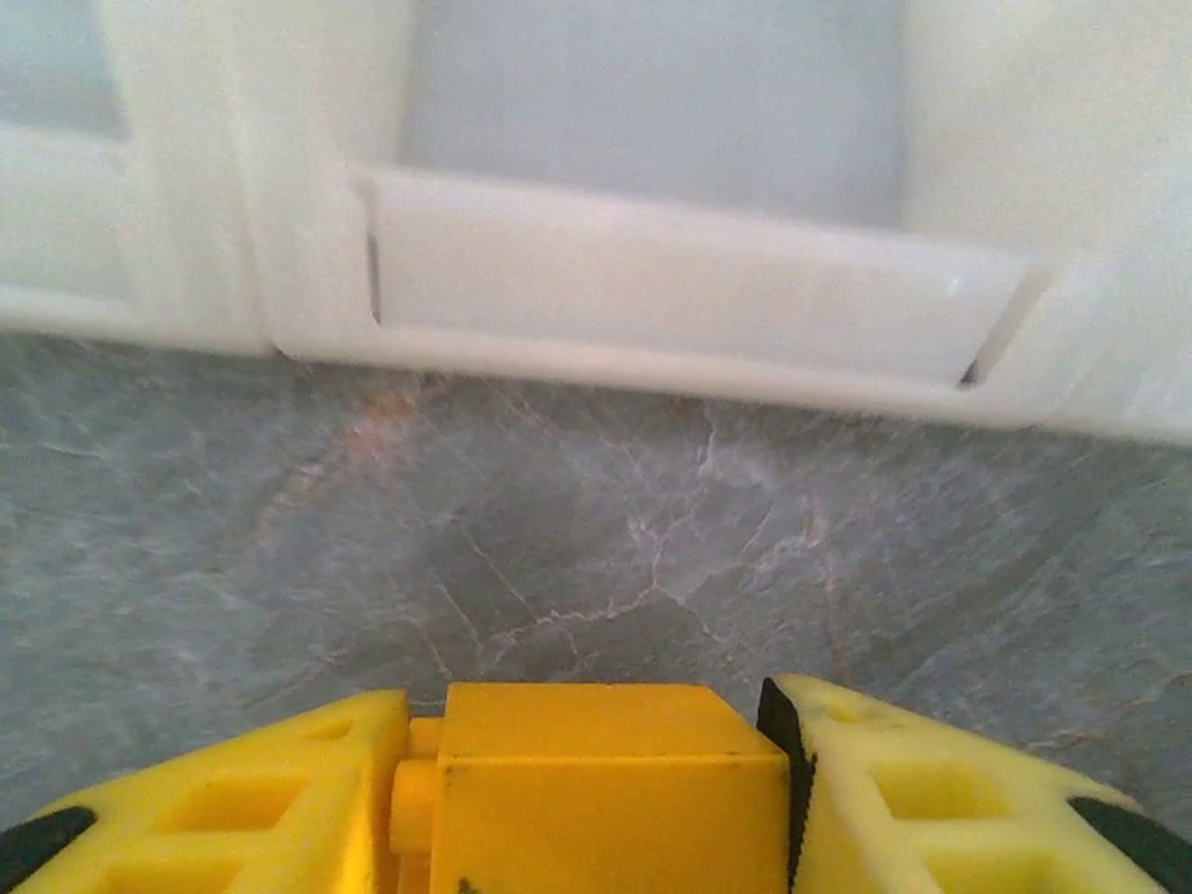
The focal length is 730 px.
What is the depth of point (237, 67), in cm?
7.9
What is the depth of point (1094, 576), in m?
0.147
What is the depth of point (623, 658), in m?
0.133
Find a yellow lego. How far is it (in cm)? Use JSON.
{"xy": [578, 790], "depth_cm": 7.7}
